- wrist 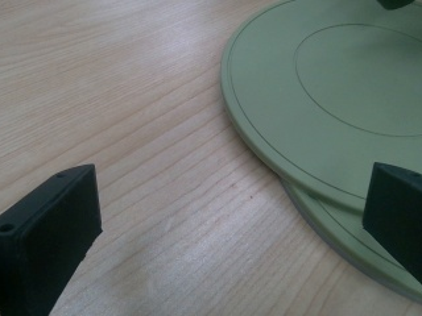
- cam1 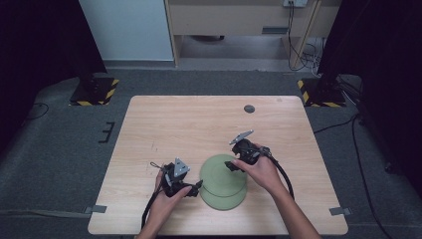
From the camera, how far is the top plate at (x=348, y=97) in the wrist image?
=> 5.7 in.
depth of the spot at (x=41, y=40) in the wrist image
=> 7.3 in.
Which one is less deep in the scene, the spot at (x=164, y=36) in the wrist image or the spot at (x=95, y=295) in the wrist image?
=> The spot at (x=95, y=295) in the wrist image.
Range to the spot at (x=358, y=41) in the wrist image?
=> 6.6 in.
